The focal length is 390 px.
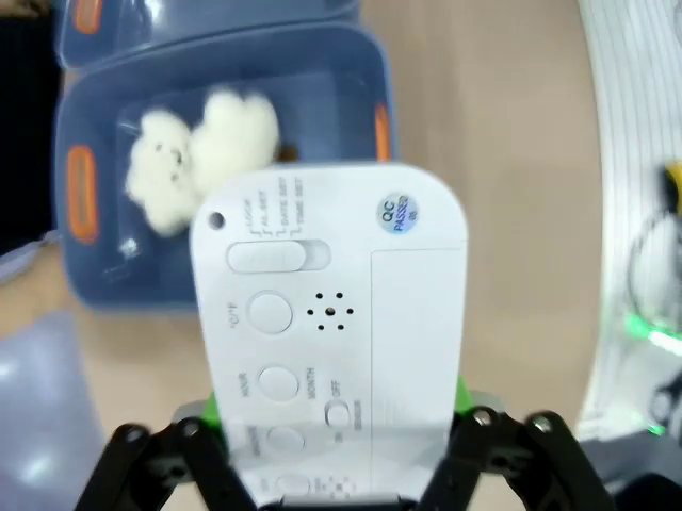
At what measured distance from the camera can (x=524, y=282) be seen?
0.353 m

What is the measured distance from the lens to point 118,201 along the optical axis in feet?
1.134

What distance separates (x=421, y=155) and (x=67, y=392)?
5.474 feet

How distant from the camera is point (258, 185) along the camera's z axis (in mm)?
89

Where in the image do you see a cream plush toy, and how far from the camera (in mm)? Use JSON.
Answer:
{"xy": [197, 149], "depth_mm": 270}

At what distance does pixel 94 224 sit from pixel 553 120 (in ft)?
1.497

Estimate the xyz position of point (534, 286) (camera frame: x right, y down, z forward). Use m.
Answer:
(0.194, 0.026, 0.354)

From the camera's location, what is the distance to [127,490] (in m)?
0.073

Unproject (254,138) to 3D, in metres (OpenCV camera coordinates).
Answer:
(-0.066, -0.093, 0.281)

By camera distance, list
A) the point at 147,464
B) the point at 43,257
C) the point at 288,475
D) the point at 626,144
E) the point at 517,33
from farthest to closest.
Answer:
1. the point at 626,144
2. the point at 43,257
3. the point at 517,33
4. the point at 288,475
5. the point at 147,464

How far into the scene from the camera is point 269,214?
0.296 feet

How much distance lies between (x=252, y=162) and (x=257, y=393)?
0.714ft

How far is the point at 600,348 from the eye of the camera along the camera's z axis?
50.6cm

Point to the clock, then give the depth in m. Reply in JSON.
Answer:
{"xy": [331, 320], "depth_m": 0.096}

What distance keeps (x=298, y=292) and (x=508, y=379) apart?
13.88 inches

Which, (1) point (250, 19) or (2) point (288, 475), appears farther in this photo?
(1) point (250, 19)

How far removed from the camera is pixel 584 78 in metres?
0.318

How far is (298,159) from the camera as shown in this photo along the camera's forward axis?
13.36 inches

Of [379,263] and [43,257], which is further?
[43,257]
